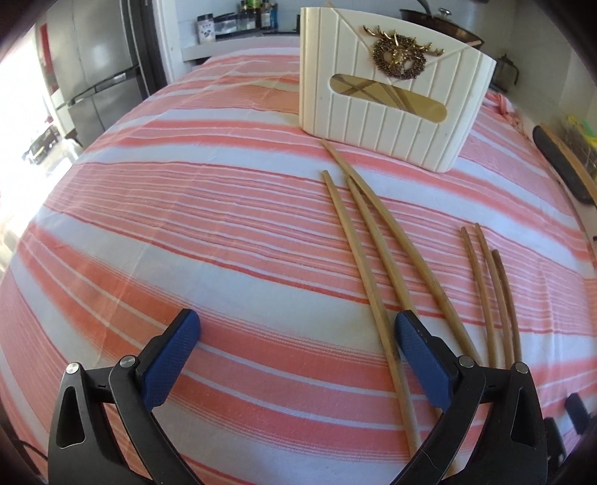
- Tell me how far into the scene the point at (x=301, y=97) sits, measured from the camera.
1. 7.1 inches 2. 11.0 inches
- 1
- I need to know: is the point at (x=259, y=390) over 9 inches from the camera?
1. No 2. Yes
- 1
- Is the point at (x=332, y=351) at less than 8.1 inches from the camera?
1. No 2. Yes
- 2
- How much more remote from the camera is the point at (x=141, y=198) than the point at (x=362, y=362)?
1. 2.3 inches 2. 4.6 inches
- 1
